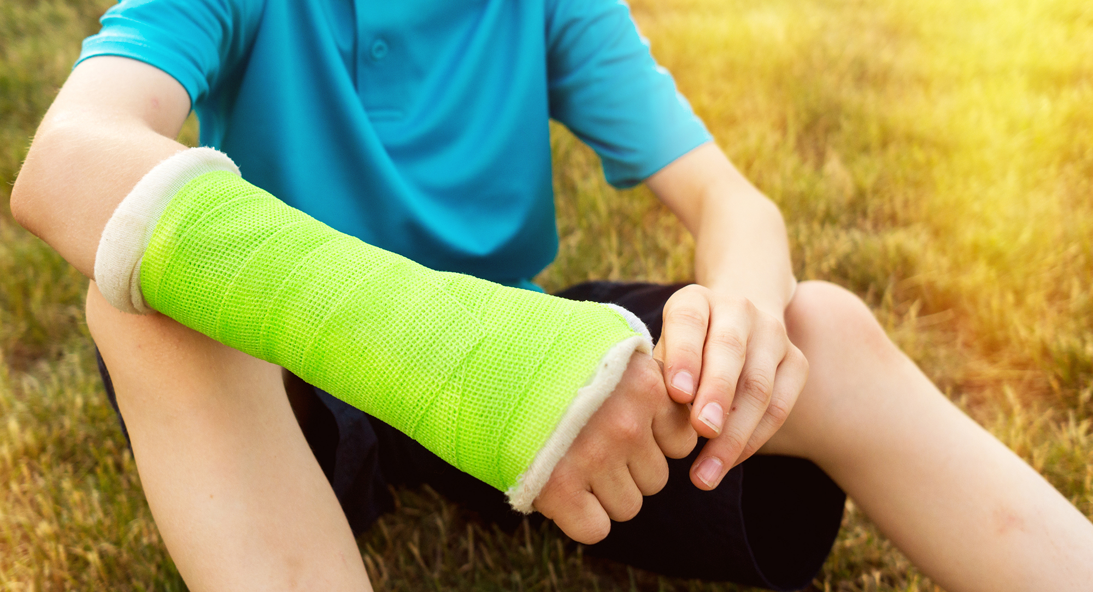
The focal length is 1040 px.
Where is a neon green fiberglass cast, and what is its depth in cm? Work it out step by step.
Position in the image: (376, 325)
Endpoints: (153, 234), (568, 400)
Size in pixels = √((568 − 153)² + (400 − 234)²) = 447 px
True size ≈ 18.0 cm
Depth = focal length × true size ÷ size in pixels = 1040 × 18.0 ÷ 447 = 41.9 cm
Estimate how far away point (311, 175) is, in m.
0.582
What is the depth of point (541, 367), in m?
0.400
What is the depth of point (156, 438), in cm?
47.1
